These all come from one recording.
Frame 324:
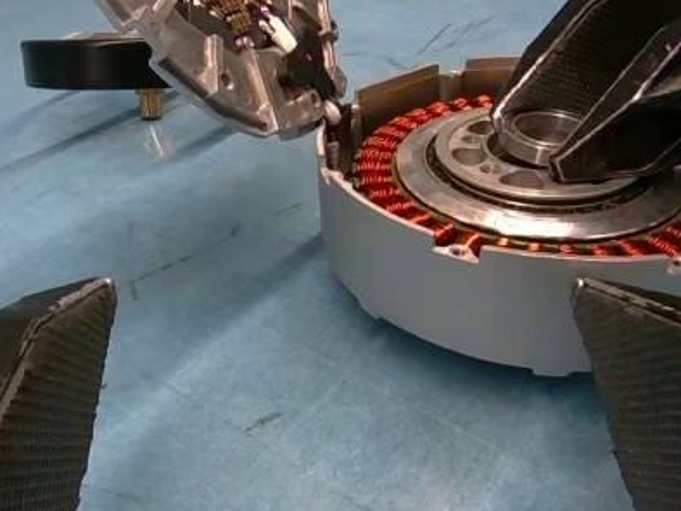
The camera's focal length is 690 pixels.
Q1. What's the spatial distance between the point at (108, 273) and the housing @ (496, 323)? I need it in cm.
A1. 9.7 cm

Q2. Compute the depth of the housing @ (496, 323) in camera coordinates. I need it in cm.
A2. 12.0 cm

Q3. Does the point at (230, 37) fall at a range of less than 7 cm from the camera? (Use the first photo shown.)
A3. No

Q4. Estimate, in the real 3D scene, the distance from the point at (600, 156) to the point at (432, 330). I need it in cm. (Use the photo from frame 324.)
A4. 4.5 cm

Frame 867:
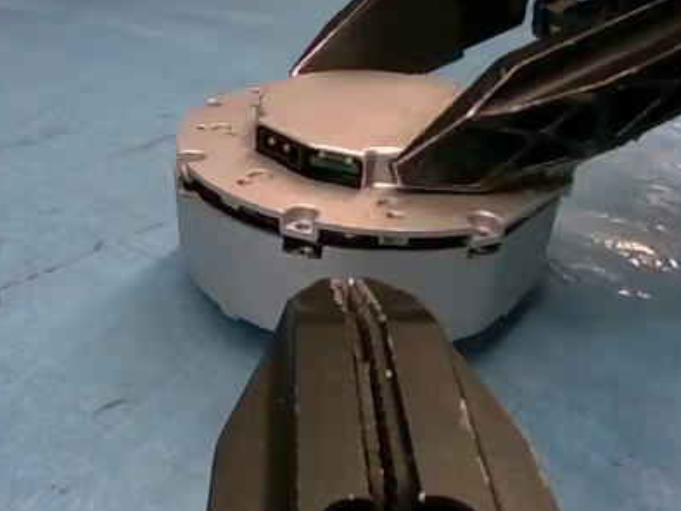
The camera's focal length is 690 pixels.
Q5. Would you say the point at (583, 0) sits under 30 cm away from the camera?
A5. Yes

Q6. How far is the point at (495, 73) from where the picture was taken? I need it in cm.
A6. 13.2 cm

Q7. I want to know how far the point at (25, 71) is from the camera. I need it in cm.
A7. 32.6 cm

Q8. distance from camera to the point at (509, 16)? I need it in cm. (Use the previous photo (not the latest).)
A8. 32.3 cm

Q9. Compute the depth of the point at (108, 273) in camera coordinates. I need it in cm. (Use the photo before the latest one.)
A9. 16.6 cm

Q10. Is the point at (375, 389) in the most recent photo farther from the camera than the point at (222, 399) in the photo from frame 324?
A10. No

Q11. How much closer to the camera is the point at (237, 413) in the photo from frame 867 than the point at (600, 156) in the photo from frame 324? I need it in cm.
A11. 6.0 cm

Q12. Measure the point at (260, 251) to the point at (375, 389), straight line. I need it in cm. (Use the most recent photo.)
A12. 6.7 cm

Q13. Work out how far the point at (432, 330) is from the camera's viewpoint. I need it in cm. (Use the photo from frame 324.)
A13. 12.9 cm

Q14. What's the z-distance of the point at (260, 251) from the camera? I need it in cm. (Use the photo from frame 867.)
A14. 13.6 cm

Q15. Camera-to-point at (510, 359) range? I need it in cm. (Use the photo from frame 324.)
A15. 12.4 cm

